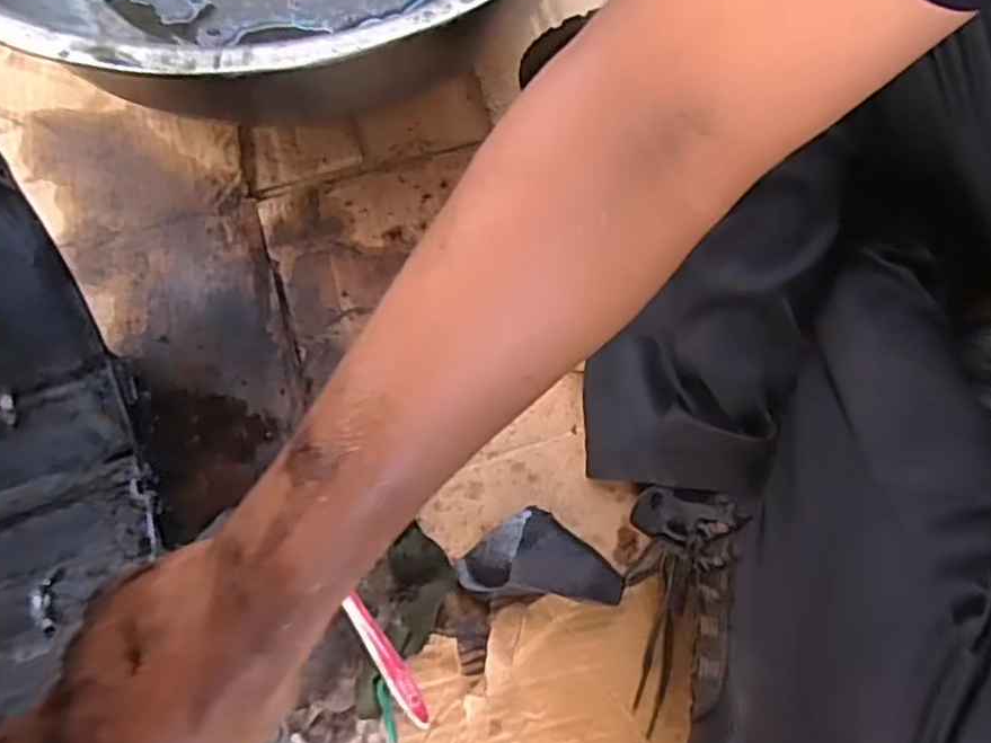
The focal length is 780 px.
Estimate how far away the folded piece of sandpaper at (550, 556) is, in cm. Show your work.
Edges: (456, 574), (624, 577)
True span ≈ 10.1 cm
Span in the image = √((624 - 456)² + (577 - 574)²) = 168 px
Distance = focal length · true span / span in the image = 780 · 10.1 / 168 = 46.9 cm
